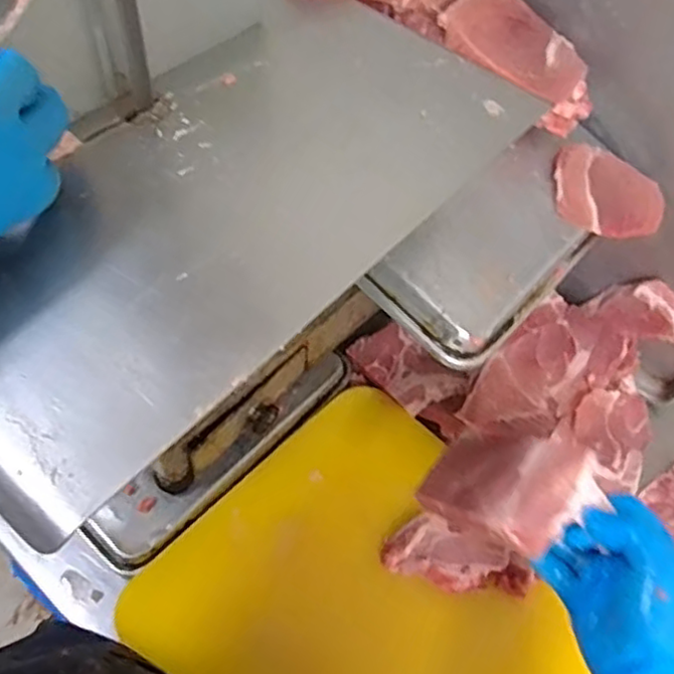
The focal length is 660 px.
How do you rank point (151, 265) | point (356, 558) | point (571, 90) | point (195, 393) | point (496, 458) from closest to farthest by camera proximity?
point (195, 393)
point (151, 265)
point (496, 458)
point (571, 90)
point (356, 558)

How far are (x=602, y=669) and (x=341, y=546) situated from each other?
0.276 metres

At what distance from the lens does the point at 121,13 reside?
14.94 inches

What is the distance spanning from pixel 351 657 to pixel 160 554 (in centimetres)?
19.6

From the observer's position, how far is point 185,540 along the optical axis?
24.44 inches

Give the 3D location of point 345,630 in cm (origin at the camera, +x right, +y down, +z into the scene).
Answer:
(0.8, 26.1, 58.9)

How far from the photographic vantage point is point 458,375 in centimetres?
71.5

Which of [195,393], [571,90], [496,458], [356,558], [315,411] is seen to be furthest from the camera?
[315,411]

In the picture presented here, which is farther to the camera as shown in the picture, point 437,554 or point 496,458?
point 437,554

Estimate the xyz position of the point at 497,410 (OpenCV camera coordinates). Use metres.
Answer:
(0.158, 0.073, 0.650)

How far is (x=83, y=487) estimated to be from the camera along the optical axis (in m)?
0.277

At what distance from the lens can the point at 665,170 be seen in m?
0.627

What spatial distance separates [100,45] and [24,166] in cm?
11.8

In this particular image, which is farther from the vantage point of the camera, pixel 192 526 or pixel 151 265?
pixel 192 526

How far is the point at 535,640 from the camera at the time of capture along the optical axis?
1.785 feet

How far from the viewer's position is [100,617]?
590mm

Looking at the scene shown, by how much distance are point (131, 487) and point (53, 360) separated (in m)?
0.363

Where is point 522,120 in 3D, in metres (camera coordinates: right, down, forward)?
(0.124, -0.145, 0.443)

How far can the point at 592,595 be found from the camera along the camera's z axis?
432mm

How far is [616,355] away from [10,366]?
58.6 centimetres

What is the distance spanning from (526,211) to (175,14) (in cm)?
30.0

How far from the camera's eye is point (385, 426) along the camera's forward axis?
27.35 inches

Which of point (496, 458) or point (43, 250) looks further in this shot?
point (496, 458)
